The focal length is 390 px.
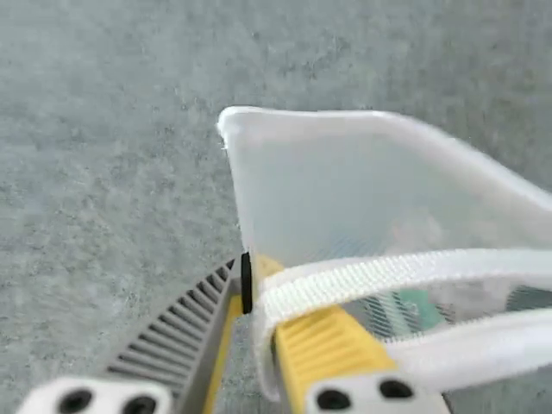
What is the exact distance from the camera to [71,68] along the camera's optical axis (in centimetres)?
28.6

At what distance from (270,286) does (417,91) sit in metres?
0.251

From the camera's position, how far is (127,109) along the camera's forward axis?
0.288 meters

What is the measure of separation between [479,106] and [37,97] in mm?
332

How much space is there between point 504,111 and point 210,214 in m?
0.243

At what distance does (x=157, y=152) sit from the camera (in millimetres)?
289

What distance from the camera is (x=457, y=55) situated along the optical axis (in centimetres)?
30.7

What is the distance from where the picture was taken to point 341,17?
11.83 inches

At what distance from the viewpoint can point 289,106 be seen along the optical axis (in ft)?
0.974

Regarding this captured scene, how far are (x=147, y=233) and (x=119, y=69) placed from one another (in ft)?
0.399

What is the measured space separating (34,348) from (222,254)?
14.8cm

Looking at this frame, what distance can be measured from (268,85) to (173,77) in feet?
0.231

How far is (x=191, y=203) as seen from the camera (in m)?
0.290

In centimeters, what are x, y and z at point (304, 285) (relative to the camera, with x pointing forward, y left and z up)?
(10.5, -1.0, -2.3)

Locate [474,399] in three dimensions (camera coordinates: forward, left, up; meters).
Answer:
(0.302, -0.161, -0.153)

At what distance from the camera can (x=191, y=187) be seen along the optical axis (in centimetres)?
29.1

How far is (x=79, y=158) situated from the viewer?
28.6cm

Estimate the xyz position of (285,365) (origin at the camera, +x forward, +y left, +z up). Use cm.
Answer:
(8.6, -0.4, -3.6)
